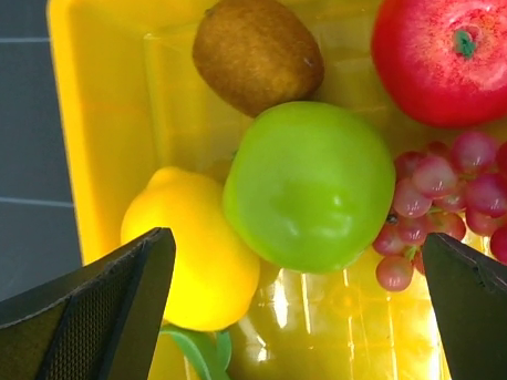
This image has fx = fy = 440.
The physical width of the glossy green apple near column 309, row 190 comes out to 69 millimetres.
Relative to the camera, the yellow tray sits at a depth of 256 millimetres.
When the red apple near column 466, row 37 and the kiwi are compared by distance to the camera, the closer is the red apple.
Of the glossy green apple near column 309, row 190 and the lemon, the more distant from the viewpoint is the lemon.
